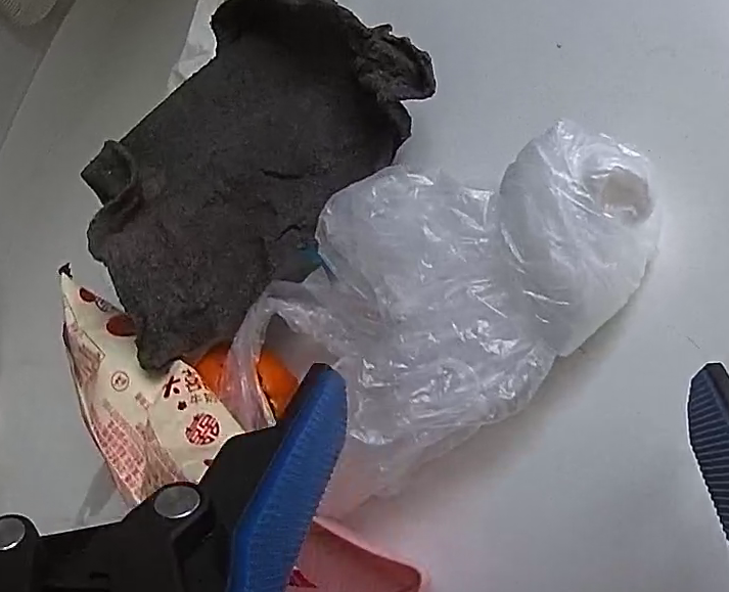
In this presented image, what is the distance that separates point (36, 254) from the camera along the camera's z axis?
40.6cm

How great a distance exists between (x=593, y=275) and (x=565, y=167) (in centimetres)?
2.4

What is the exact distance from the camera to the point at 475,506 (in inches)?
6.36

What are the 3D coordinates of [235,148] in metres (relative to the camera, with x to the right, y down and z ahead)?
(-0.044, -0.047, 0.202)

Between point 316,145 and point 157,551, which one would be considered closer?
point 157,551

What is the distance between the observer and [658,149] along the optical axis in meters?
0.15

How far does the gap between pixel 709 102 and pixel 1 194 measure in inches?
18.76

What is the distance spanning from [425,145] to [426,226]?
6.3 centimetres

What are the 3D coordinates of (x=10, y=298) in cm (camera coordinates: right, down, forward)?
(-27.6, 0.9, 42.9)

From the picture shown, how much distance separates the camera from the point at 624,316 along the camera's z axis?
0.14m

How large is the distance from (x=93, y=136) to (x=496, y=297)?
33.8 centimetres

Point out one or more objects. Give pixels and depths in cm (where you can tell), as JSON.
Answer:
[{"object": "clear plastic bag", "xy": [484, 272]}, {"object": "dark grey rag", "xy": [259, 170], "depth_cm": 19.7}]

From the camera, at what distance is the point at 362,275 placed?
152 mm

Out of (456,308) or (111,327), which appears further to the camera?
(111,327)

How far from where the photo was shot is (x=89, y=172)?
219 mm

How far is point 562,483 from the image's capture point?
5.80 inches

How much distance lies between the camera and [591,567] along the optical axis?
0.14m

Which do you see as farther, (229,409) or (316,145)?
(316,145)
